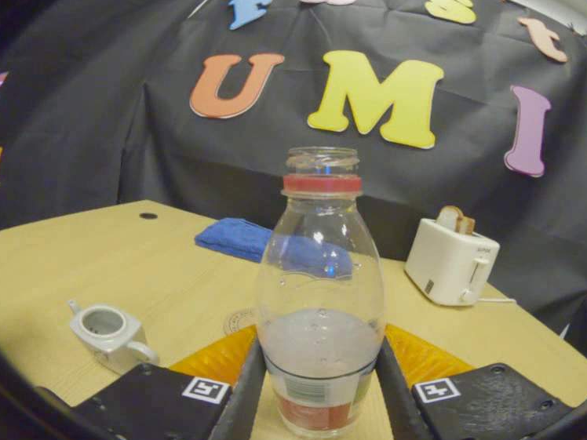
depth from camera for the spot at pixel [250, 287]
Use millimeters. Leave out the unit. 414
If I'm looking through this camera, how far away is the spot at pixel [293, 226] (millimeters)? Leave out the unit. 99
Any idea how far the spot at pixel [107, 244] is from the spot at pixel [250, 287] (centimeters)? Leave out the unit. 34.5
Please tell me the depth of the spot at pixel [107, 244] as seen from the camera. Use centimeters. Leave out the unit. 44.2
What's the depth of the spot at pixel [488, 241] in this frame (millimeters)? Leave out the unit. 387
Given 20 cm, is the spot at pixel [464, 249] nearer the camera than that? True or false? false
